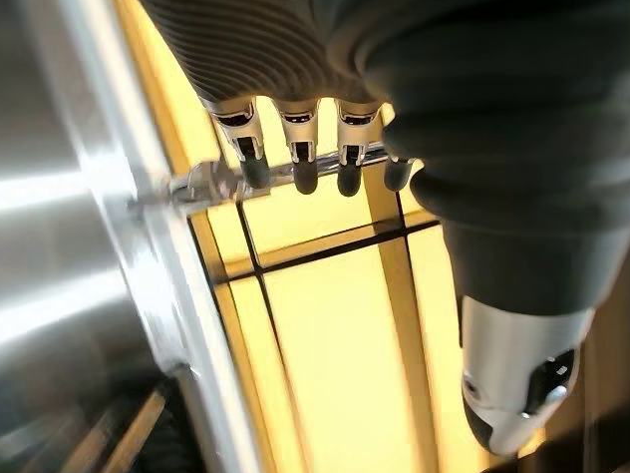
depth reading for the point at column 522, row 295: 2.3 in
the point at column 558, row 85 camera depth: 1.7 in
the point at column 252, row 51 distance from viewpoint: 2.9 in
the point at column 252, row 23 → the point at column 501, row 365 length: 3.5 in
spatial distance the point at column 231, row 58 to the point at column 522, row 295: 3.2 in
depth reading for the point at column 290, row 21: 2.5 in
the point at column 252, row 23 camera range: 2.6 in
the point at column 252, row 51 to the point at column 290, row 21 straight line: 0.5 in
